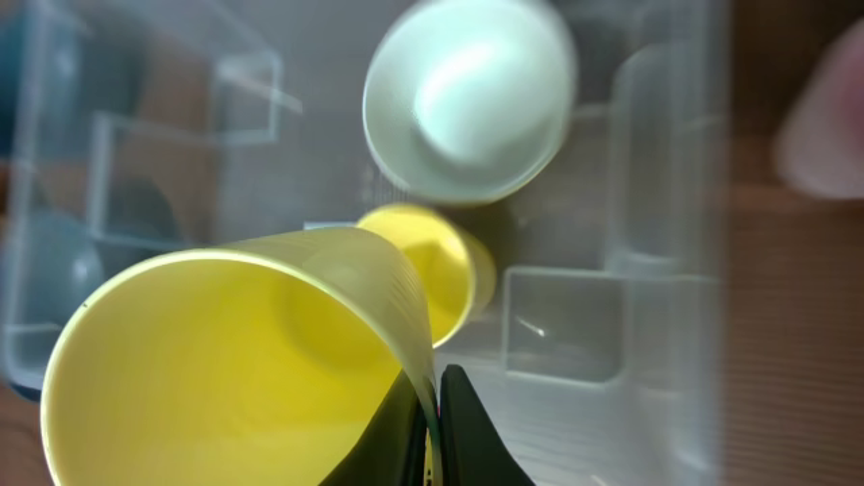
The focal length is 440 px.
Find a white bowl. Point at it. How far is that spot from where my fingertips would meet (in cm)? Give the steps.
Where the fingertips would meet: pixel (427, 402), depth ~ 9.5 cm
White bowl: pixel (469, 93), depth ~ 29.7 cm
Ahead = object depth - fingertip depth = 29.7 - 9.5 = 20.2 cm
Right of the fingertips ~ 2.8 cm
Down from the fingertips ~ -13.5 cm
Total distance = sqrt(ahead**2 + right**2 + down**2) = sqrt(20.2**2 + 2.8**2 + (-13.5)**2) = 24.5 cm
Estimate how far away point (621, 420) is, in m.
0.261
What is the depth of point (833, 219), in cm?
23.1
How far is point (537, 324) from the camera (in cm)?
28.2
